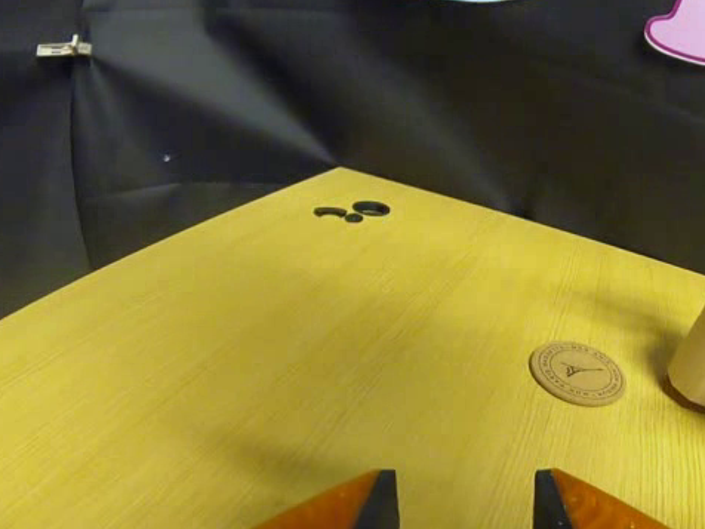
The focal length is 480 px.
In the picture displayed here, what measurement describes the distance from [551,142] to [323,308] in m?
0.400

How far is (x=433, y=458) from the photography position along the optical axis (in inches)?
10.93

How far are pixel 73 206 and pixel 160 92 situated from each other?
10.13 inches

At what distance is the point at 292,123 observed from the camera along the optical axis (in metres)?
0.719

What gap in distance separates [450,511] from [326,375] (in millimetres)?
148

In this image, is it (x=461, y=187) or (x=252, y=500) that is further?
(x=461, y=187)

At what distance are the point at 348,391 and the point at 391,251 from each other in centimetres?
24.2

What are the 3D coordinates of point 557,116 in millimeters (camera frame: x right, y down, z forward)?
(260, -225, 552)

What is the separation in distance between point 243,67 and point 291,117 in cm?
12.5

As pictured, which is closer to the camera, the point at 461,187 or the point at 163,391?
the point at 163,391

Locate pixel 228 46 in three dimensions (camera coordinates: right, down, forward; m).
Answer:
(-0.218, -0.384, 0.670)

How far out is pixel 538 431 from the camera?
29.9 cm

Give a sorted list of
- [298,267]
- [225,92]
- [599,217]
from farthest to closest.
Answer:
1. [225,92]
2. [599,217]
3. [298,267]

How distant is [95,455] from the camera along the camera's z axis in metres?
0.252

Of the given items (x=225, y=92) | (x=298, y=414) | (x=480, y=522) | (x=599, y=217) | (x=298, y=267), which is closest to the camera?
(x=480, y=522)

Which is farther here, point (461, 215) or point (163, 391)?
point (461, 215)

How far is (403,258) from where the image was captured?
52.4 cm

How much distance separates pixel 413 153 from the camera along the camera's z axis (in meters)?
0.684

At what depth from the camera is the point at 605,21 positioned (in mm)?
448

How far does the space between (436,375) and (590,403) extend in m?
0.126

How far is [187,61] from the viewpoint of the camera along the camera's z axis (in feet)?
2.205

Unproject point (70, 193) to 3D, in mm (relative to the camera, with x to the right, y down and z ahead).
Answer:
(-490, -131, 697)

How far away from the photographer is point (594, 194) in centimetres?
58.5
